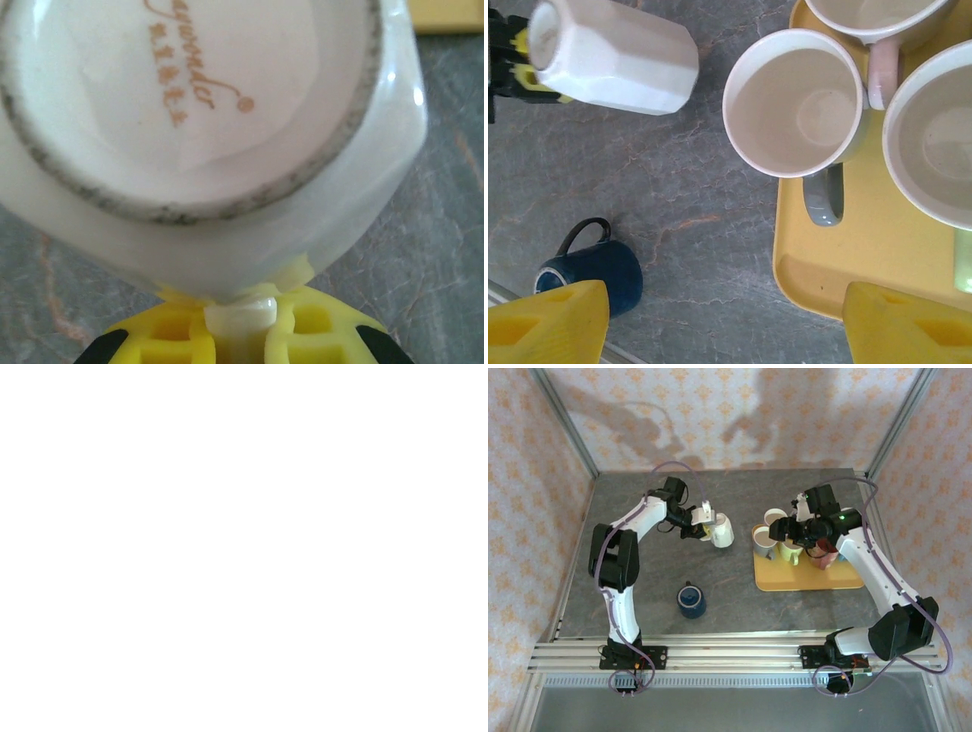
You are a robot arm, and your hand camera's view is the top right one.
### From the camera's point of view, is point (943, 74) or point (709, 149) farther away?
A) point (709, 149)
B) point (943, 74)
A

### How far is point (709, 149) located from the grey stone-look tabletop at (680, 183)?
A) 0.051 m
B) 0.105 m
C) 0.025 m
A

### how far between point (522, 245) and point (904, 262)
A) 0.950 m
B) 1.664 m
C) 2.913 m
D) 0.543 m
D

